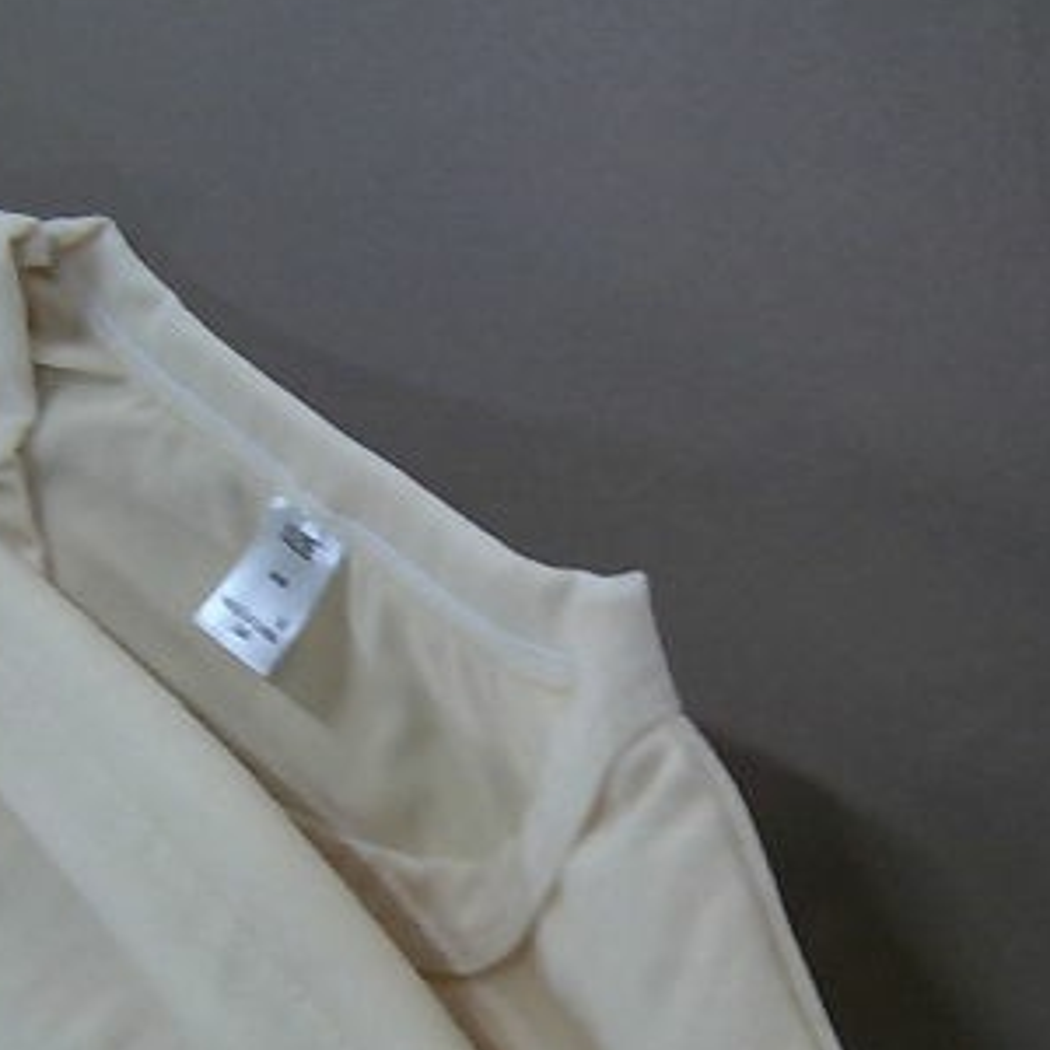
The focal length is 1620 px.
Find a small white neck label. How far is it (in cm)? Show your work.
Pixel: (264, 596)
Edges: (229, 649), (316, 522)
Size in the image = √((316 - 229)² + (649 - 522)²) = 154 px
True size ≈ 2.4 cm
Distance = focal length · true size / size in the image = 1620 · 2.4 / 154 = 25.2 cm
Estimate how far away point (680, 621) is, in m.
0.263
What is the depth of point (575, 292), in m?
0.272
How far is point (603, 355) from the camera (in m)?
0.270
